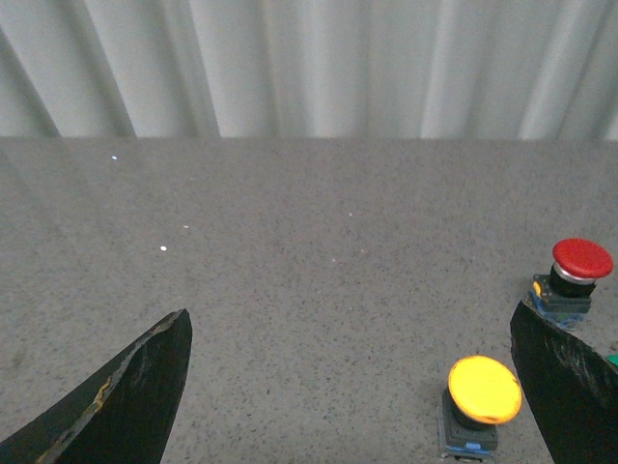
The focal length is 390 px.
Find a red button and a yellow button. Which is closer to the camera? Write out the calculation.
Red button: at (580, 256), depth ≈ 27.8 cm
Yellow button: at (486, 391), depth ≈ 21.0 cm
Depths: 21.0 < 27.8
Closer to the camera: yellow button
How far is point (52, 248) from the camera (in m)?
0.445
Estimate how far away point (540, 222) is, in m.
0.420
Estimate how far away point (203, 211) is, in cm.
48.0
